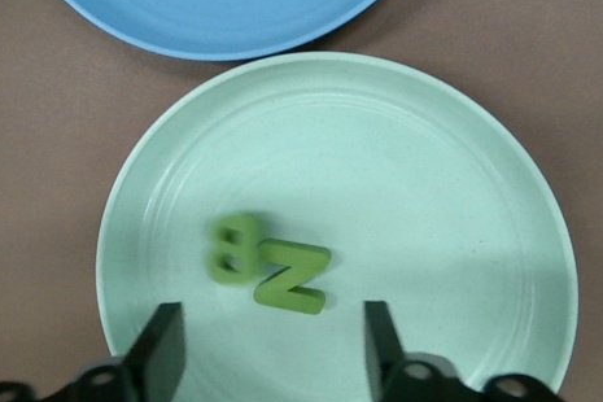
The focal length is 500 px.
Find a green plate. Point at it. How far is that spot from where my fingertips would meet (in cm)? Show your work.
Where the fingertips would meet: at (273, 322), depth ≈ 16.4 cm
Green plate: at (362, 160), depth ≈ 21.9 cm
Forward = object depth - fingertip depth = 21.9 - 16.4 = 5.5 cm
Right of the fingertips ≈ 3.5 cm
Down from the fingertips ≈ -5.1 cm
Total distance = √(forward² + right² + down²) = √(5.5² + 3.5² + (-5.1)²) = 8.3 cm
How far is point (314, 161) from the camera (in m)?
0.223
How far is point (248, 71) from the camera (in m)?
0.201
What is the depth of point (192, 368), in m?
0.239
